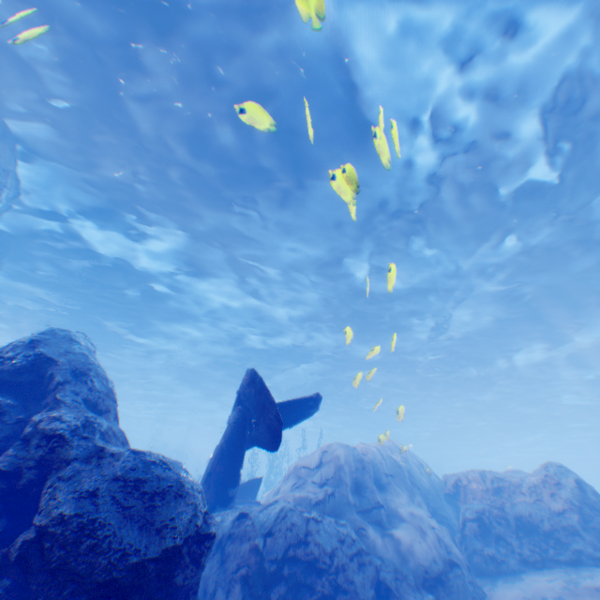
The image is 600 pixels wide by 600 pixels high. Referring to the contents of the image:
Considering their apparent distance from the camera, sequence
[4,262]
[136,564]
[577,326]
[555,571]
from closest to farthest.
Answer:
[136,564]
[555,571]
[4,262]
[577,326]

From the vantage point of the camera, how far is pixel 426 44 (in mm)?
8609

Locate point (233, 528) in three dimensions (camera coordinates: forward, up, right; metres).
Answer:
(7.20, -5.48, -1.59)

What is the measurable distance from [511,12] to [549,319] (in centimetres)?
1777

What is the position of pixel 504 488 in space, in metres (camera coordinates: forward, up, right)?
(11.95, -7.52, 8.16)

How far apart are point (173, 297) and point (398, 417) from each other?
16.0m

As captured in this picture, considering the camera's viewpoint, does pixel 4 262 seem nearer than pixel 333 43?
No

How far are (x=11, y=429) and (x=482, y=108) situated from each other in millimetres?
14729

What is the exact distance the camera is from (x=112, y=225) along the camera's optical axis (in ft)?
50.0

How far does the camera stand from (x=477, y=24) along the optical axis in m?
8.20

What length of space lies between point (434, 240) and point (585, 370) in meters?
22.0

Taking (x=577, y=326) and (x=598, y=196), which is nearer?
(x=598, y=196)

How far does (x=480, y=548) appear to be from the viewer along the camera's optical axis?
31.7 feet

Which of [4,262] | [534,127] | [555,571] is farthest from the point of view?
[4,262]

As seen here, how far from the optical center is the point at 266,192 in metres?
13.0

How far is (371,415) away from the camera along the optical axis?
133 ft

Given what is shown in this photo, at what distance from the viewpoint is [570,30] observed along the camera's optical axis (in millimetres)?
8156

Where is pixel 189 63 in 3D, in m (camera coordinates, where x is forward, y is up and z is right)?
(9.38, 7.40, -3.44)

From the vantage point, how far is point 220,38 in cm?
883

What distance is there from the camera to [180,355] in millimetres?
28312

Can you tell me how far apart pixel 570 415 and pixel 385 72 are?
143 feet

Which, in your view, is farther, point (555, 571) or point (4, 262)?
point (4, 262)

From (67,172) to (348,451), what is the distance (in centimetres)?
1635
